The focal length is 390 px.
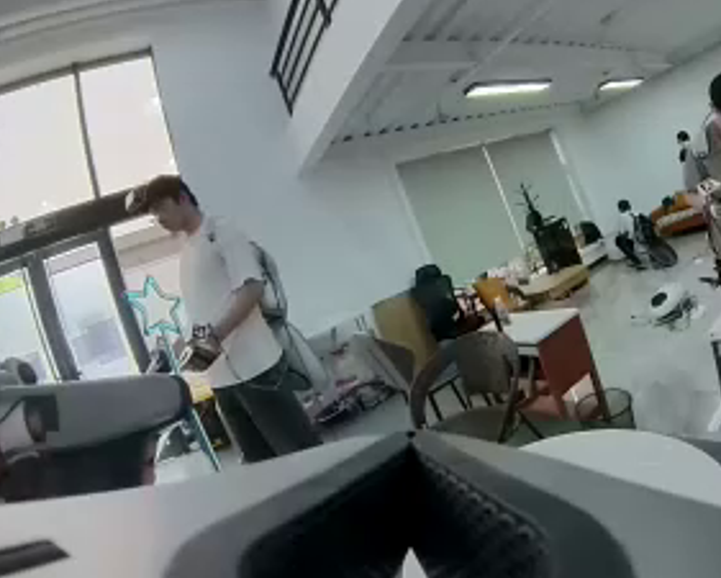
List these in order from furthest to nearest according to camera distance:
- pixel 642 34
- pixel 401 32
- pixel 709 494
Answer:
1. pixel 642 34
2. pixel 401 32
3. pixel 709 494

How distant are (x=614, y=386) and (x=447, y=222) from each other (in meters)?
3.12

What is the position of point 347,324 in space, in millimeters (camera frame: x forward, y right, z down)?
(3944, -134, 365)

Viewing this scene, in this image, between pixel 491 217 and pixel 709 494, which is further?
pixel 491 217

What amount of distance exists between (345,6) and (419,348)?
135.74 inches

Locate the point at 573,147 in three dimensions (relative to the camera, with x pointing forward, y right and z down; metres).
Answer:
(5.039, 3.207, -2.127)

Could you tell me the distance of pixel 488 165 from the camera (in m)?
5.21

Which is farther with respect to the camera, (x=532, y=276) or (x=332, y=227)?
(x=532, y=276)

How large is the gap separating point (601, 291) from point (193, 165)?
16.506 ft

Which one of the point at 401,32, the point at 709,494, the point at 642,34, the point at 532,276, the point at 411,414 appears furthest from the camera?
the point at 532,276

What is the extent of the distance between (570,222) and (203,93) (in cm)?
534.5

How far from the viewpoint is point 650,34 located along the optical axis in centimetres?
313.7

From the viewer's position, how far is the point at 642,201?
453.7cm

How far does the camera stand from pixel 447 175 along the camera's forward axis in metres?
5.01

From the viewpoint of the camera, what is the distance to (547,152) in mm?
5421

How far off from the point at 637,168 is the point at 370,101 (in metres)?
3.96

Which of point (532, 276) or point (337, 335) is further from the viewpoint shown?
point (532, 276)

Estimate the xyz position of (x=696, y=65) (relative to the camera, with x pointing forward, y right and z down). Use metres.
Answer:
(3.356, 4.311, -2.861)

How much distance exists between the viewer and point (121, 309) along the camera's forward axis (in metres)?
3.82

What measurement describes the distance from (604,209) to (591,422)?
4857mm

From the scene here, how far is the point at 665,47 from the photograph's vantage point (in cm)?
355.0

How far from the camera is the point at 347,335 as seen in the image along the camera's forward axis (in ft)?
12.84

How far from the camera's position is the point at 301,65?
3.49 m
